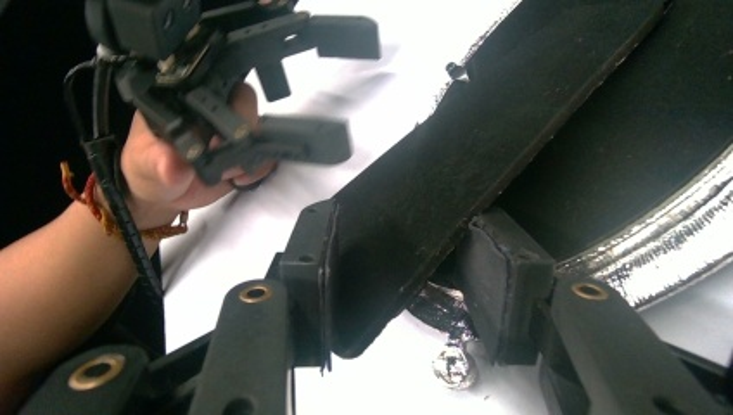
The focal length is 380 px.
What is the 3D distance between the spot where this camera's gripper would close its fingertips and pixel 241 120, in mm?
115

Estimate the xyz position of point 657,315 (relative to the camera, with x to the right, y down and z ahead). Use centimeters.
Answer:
(6.6, 2.5, 8.5)

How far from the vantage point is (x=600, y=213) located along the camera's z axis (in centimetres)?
8.6

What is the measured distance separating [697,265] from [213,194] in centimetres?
27.3

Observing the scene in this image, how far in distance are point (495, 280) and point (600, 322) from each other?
0.02 metres

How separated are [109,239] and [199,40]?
175 mm

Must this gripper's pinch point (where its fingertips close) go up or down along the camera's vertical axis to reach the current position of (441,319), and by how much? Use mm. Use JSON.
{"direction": "down", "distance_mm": 26}

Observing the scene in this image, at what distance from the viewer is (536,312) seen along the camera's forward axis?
68mm

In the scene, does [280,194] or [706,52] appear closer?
[706,52]

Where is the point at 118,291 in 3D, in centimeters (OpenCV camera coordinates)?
(-20.5, 7.0, 30.9)

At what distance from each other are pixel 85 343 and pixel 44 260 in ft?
0.30

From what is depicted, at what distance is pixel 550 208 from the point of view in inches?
3.75

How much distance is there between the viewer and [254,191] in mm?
282

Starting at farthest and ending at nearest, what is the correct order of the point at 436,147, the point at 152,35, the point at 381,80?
the point at 381,80 > the point at 152,35 > the point at 436,147

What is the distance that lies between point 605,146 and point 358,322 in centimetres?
7.4

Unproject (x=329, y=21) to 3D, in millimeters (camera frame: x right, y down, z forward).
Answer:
(-22, -111, 224)

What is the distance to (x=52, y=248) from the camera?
28.4cm

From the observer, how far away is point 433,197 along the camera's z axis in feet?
0.33

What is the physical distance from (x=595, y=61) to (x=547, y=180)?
3.1cm

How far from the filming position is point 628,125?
3.53 inches

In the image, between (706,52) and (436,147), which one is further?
(436,147)

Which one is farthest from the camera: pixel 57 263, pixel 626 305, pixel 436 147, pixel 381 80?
pixel 57 263

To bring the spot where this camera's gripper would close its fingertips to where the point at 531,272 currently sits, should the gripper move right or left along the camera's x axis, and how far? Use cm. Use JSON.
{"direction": "right", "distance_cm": 2.1}

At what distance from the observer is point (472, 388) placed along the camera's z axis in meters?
0.11

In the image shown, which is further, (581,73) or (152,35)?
(152,35)

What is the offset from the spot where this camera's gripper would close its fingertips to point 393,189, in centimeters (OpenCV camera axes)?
(0.0, -1.2, 0.5)

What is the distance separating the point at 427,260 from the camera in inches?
3.48
